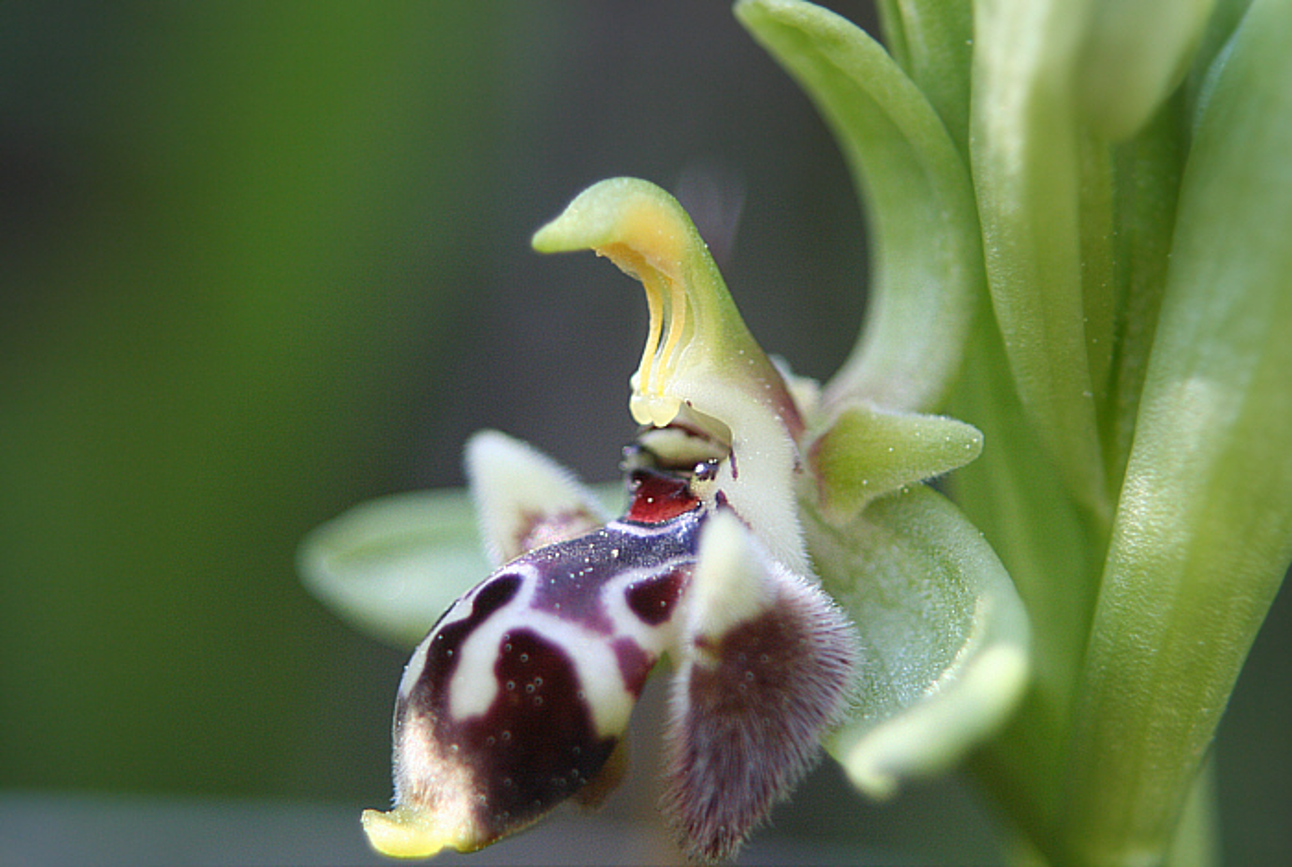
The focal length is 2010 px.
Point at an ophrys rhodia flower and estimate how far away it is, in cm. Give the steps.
Position in the image: (700, 589)
Endpoints: (368, 816), (971, 428)
Apparent span = √((971 - 368)² + (816 - 428)²) = 717 px
Real span ≈ 1.8 cm
Depth = focal length × real span / apparent span = 2010 × 1.8 / 717 = 5.0 cm
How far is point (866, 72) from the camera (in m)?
0.055
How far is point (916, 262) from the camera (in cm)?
5.6
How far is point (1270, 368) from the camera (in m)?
0.047
